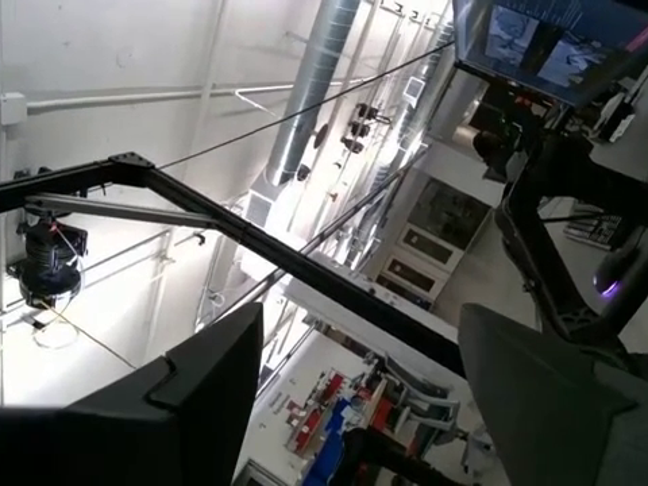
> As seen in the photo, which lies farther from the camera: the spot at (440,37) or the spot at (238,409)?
the spot at (440,37)
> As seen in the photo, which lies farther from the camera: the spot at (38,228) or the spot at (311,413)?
the spot at (311,413)
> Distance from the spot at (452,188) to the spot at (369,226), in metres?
1.15 meters
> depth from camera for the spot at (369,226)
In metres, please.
5.76 meters
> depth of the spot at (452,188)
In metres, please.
5.46 meters
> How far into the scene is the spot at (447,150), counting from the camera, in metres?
5.45 meters
